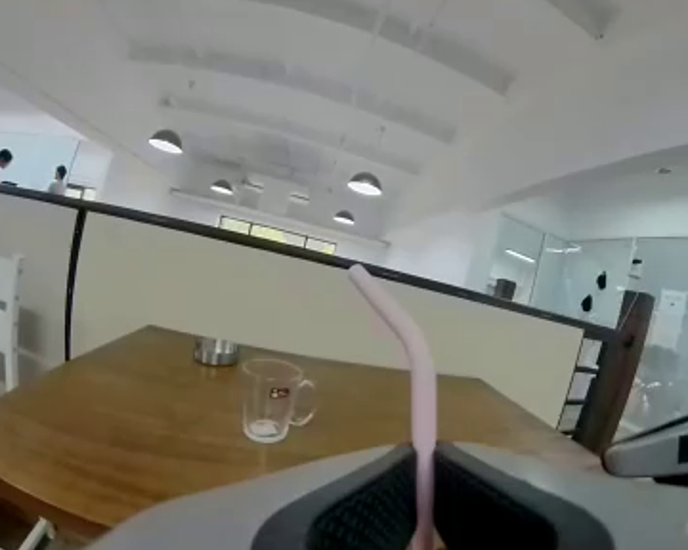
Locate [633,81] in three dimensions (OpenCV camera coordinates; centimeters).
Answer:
(196.9, -155.8, 123.3)

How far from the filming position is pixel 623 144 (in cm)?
133.1

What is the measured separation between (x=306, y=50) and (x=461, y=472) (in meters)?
4.596

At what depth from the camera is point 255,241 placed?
0.801 meters

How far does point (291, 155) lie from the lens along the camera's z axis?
19.996 feet

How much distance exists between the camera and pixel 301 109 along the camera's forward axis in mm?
4691

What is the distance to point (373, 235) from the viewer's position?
21.553 feet

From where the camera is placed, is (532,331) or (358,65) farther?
(358,65)

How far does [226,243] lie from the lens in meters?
0.790

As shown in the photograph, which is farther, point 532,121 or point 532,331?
point 532,121

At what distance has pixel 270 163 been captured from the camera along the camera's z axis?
20.921 ft

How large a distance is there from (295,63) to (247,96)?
1185 mm

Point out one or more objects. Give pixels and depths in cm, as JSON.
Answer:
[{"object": "straw", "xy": [421, 470], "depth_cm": 8.8}]

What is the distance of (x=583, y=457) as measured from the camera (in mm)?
355

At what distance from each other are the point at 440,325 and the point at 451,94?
154.19 inches

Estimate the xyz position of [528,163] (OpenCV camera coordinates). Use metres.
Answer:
(1.839, -1.235, 2.511)

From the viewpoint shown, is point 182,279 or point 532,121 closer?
point 182,279

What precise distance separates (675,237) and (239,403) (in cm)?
437.2
